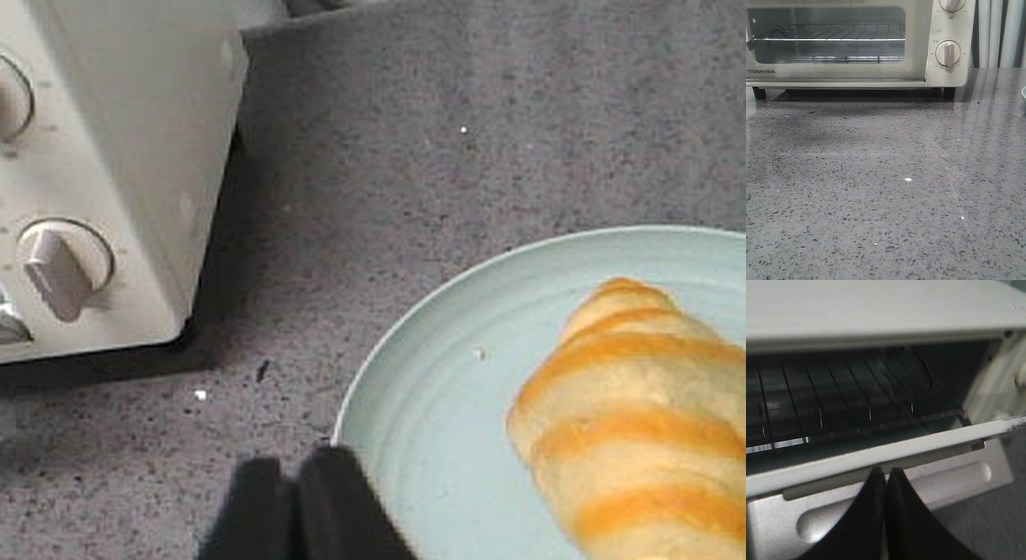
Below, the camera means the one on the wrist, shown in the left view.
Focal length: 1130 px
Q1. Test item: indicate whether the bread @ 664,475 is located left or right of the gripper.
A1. With respect to the fingers, the bread @ 664,475 is located on the right.

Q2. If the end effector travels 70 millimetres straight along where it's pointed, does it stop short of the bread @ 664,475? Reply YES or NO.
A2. YES

